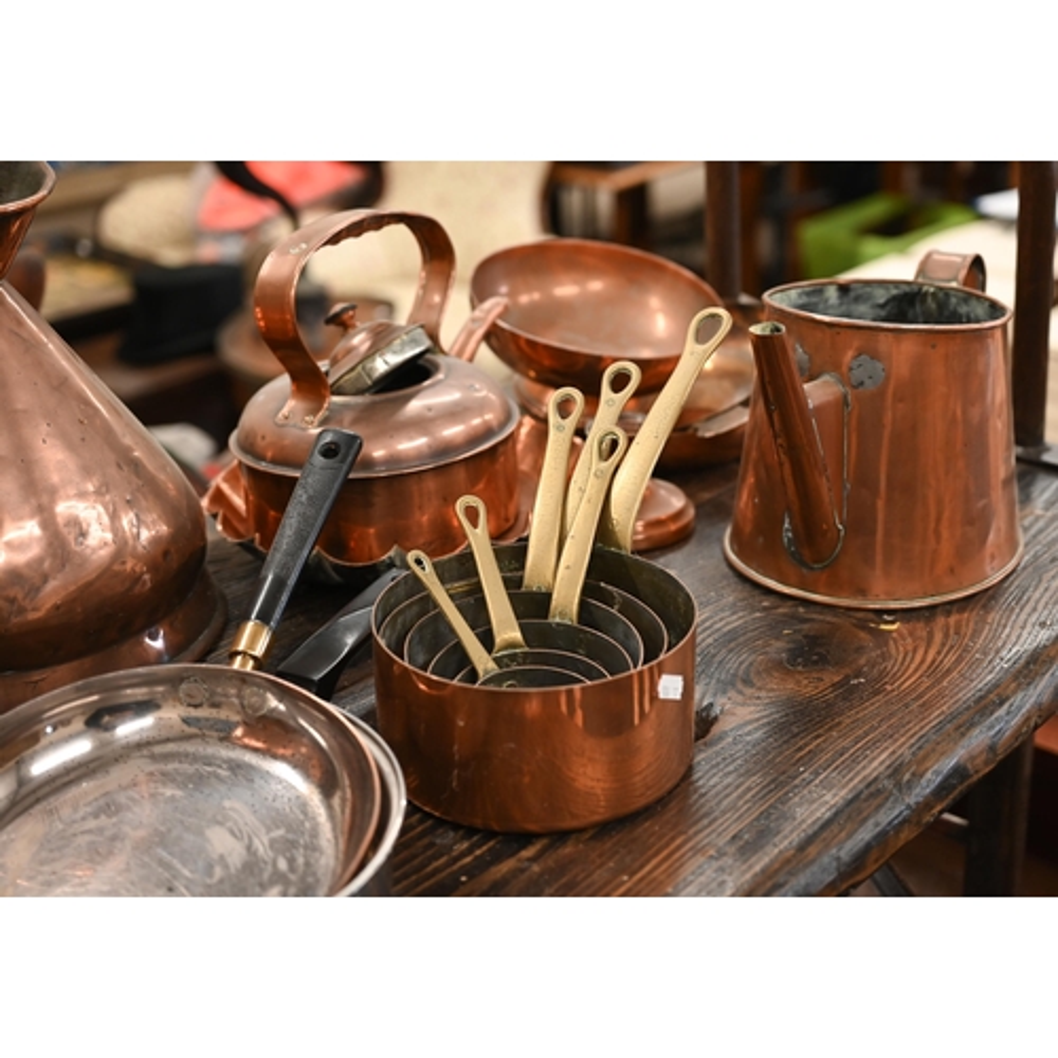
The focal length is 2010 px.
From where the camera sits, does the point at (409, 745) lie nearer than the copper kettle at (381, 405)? Yes
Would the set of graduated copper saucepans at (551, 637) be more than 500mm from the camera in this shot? Yes
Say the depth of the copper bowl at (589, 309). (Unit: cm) 159.8cm or so.
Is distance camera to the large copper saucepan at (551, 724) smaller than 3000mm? Yes
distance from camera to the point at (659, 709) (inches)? That's 43.3in.
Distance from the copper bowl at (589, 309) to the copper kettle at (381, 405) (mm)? Around 346mm.
